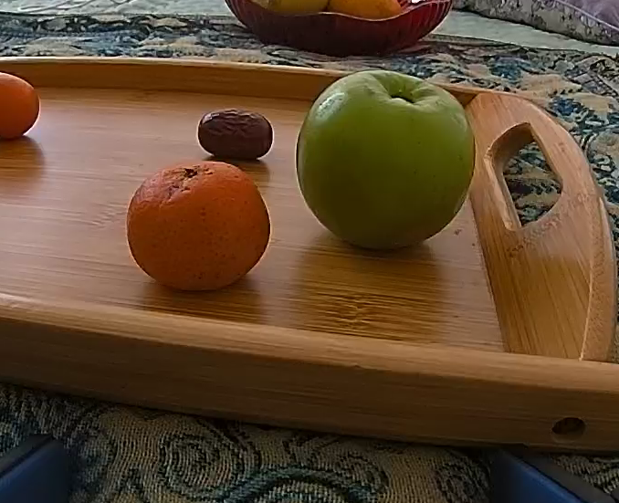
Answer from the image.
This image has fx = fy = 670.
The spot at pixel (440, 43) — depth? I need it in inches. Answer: 23.3in
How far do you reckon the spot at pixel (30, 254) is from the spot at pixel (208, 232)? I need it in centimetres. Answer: 7.0cm
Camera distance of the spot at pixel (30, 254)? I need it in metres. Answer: 0.212m
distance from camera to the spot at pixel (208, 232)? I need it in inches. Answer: 7.2in
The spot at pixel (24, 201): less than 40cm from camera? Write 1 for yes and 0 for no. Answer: 1
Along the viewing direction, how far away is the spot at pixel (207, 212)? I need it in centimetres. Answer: 18.4cm
